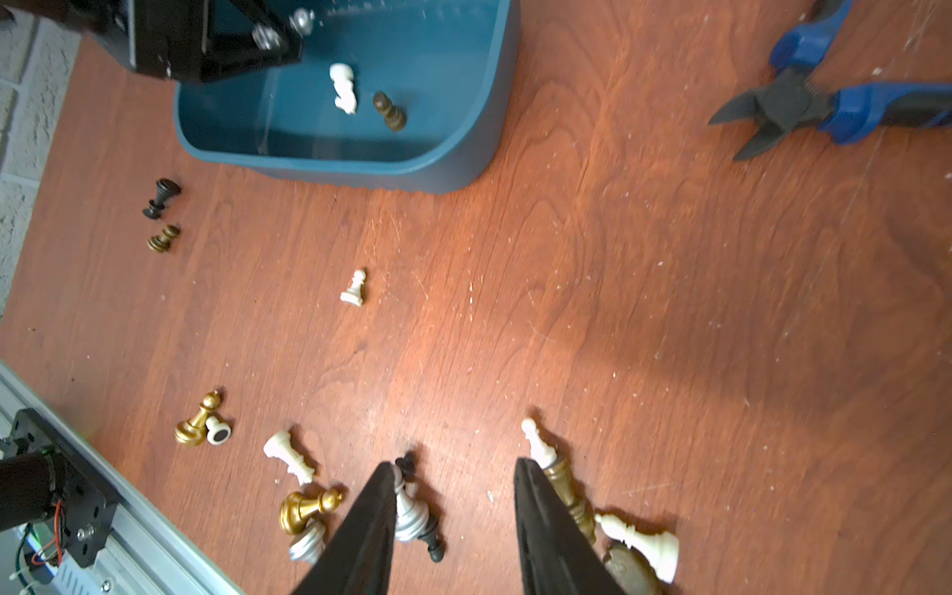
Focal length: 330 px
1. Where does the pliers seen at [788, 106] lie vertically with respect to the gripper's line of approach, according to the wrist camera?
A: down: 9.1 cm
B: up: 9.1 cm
B
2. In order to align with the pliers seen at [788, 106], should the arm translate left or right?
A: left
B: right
B
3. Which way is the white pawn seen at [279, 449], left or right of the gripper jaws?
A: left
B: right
A
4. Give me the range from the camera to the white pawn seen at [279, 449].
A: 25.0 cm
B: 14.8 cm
A
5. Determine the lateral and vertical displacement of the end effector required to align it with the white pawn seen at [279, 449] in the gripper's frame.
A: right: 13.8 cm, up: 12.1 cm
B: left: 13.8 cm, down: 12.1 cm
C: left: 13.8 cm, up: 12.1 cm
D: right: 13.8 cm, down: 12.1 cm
B
